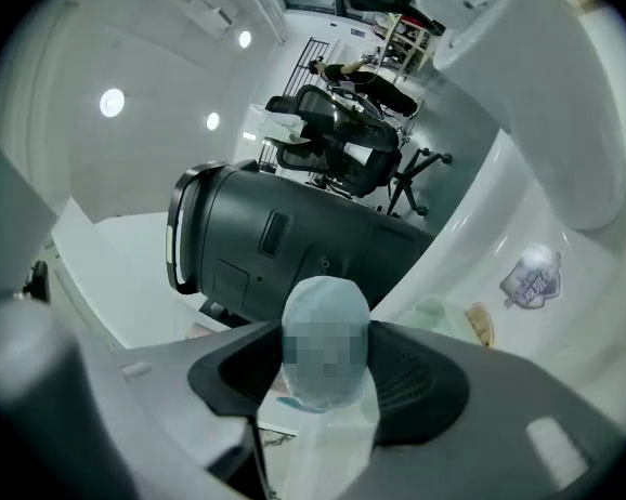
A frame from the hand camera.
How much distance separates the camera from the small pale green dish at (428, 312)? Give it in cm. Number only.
11.3
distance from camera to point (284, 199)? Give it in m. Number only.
0.427
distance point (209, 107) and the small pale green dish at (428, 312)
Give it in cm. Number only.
626.2
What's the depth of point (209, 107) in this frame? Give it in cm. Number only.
343.8
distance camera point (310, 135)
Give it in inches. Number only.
32.8
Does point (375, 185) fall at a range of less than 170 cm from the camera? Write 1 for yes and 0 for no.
1
